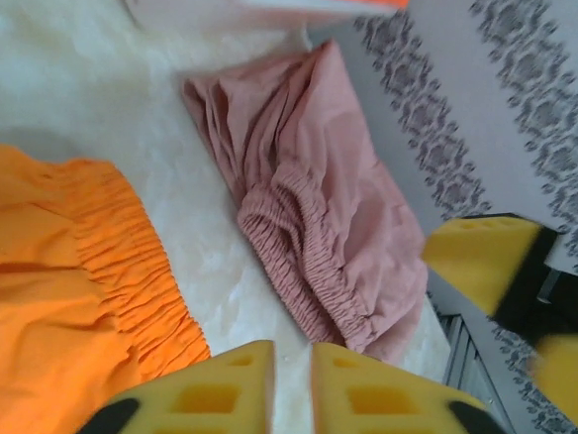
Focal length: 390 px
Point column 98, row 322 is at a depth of 170 mm.
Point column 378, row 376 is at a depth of 73 mm.
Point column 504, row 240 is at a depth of 203 mm.
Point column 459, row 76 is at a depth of 486 mm.
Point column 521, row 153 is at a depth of 485 mm.
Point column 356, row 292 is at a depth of 326 mm.
